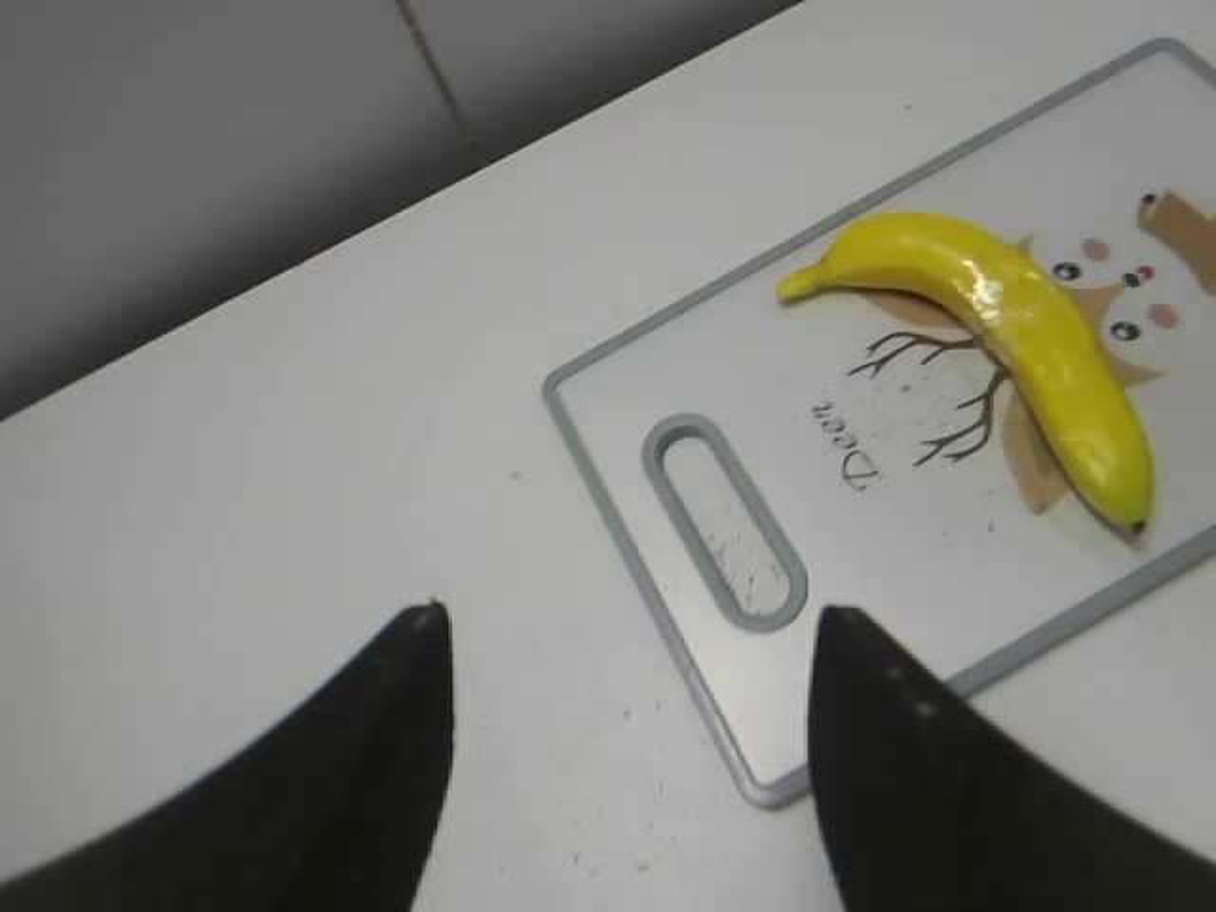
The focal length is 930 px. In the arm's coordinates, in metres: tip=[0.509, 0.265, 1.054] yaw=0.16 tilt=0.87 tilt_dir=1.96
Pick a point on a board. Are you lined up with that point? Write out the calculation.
Board: pixel (760, 363)
Going straight down, the gripper lands at: (805, 842)
Error right in the image ≈ -0.003 m
Error up in the image ≈ 0.216 m
Image right, in the arm's axes = (cos(yaw), sin(yaw)) = (cos(0.16), sin(0.16)) = (0.987, 0.159)
Image up, in the arm's axes = (-sin(yaw), cos(yaw)) = (-0.159, 0.987)
Move = error right × image right + error up × image up = -0.003 × (0.987, 0.159) + 0.216 × (-0.159, 0.987) = (-0.037, 0.213) m
Target = tip + move = (0.509, 0.265) + (-0.037, 0.213) = (0.472, 0.478) m
Distance to move = √((-0.037)² + 0.213²) = 0.216 m
Lined up (within 0.02 m)? 0.216 ≥ 0.02, so no
